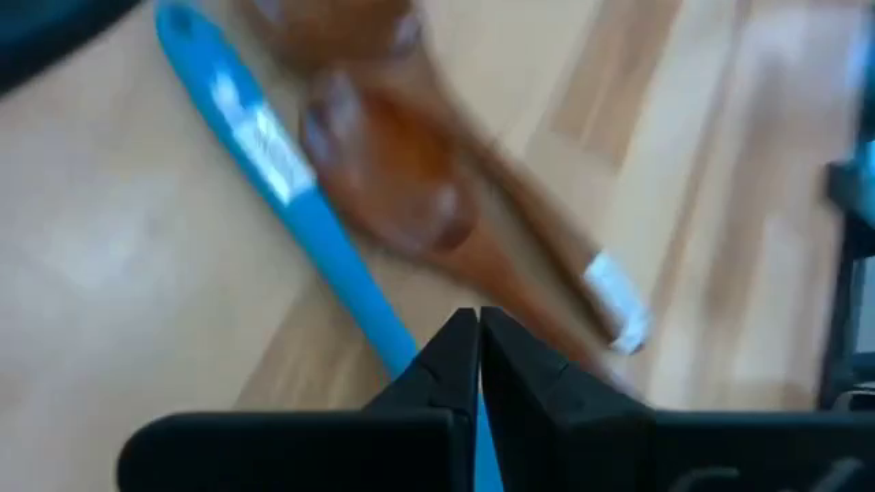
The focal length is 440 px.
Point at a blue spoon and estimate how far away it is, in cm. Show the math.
Location: (216, 79)
Opposite edges: (266, 199), (311, 168)
Apparent size = √((311 - 266)² + (199 - 168)²) = 55 px
Actual size ≈ 1.6 cm
Distance = focal length × actual size / apparent size = 440 × 1.6 / 55 = 12.8 cm
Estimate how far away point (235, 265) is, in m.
0.13
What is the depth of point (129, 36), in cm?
12.9
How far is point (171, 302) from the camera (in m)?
0.12
